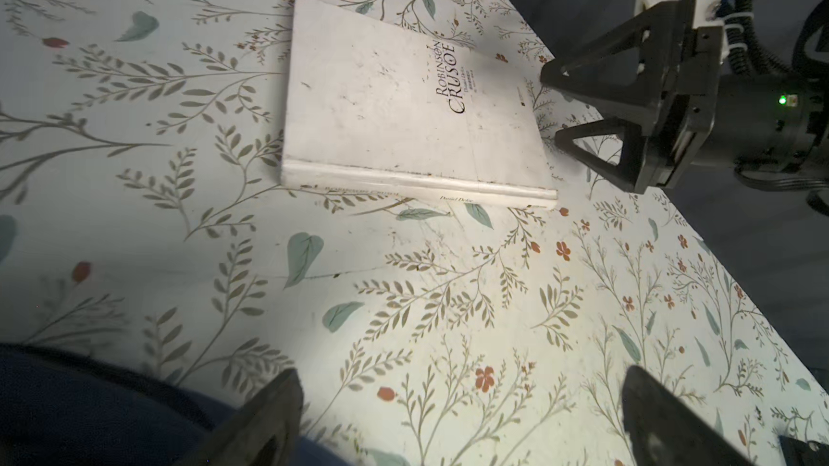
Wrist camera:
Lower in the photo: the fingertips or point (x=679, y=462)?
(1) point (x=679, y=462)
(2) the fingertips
1

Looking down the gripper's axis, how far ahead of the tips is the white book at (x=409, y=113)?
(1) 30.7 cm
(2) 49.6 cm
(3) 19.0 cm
3

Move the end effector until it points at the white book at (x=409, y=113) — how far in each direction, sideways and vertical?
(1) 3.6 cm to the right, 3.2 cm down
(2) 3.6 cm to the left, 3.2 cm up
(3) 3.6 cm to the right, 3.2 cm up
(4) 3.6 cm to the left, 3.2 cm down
2

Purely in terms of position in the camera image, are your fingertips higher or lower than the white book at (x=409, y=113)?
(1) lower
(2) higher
1

